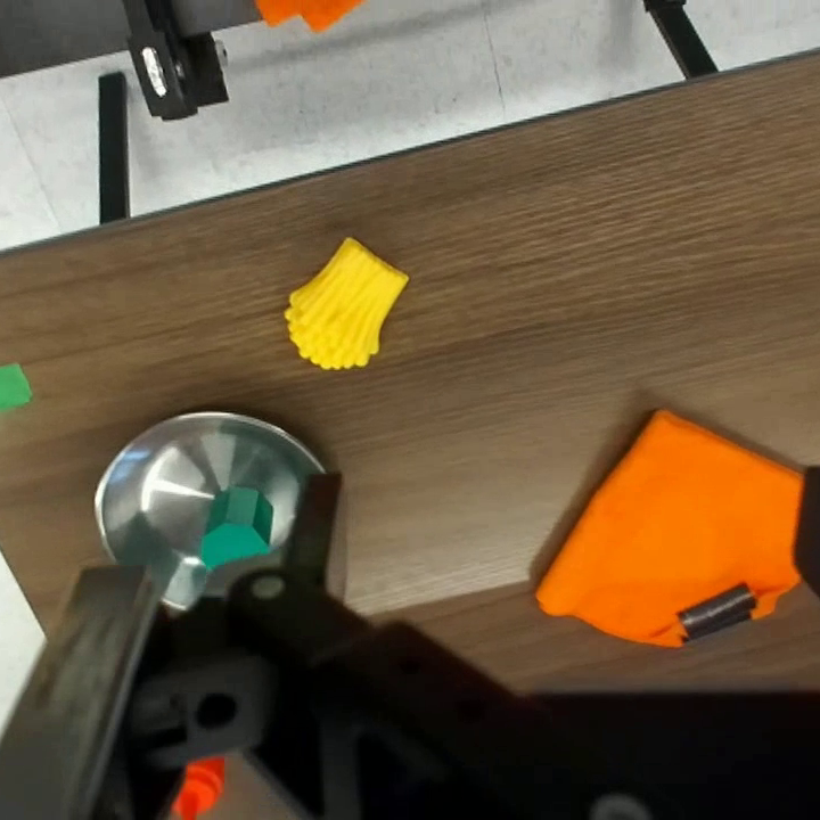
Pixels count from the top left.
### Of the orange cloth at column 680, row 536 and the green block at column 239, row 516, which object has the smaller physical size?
the green block

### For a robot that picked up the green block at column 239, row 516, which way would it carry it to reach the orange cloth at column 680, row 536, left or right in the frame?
right

